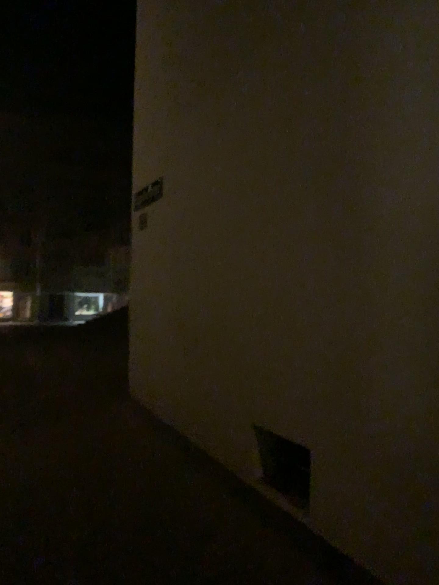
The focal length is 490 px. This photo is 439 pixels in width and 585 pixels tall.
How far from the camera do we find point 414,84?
214 cm

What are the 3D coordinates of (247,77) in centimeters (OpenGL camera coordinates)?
(20, 149, -352)

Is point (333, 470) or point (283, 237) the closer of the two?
point (333, 470)

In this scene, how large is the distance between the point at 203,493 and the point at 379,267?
6.87ft

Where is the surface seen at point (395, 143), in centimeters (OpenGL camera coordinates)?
(80, 64, -223)

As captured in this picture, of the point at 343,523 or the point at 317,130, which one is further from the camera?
the point at 317,130

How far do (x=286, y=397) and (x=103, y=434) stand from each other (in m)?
2.37

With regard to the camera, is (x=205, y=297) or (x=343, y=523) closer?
(x=343, y=523)

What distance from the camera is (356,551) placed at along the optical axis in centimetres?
236

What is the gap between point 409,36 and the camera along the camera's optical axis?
7.13ft

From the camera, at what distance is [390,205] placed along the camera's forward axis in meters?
2.25

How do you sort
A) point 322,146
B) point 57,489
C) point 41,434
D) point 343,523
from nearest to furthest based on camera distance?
point 343,523 < point 322,146 < point 57,489 < point 41,434

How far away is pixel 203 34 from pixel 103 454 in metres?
3.68

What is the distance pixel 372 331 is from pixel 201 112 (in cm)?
271

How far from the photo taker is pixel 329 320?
2.63 metres

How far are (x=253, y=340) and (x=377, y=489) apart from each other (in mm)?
1310

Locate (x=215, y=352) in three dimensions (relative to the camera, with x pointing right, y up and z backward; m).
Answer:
(-0.03, -0.52, -3.86)

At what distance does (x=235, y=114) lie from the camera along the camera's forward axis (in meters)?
3.67

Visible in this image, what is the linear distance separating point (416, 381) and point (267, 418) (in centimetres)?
129

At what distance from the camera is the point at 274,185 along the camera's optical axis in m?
3.16

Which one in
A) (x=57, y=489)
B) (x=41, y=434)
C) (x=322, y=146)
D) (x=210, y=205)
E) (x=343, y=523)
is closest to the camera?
(x=343, y=523)

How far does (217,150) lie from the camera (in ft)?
12.9

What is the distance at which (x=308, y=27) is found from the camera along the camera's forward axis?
284 cm
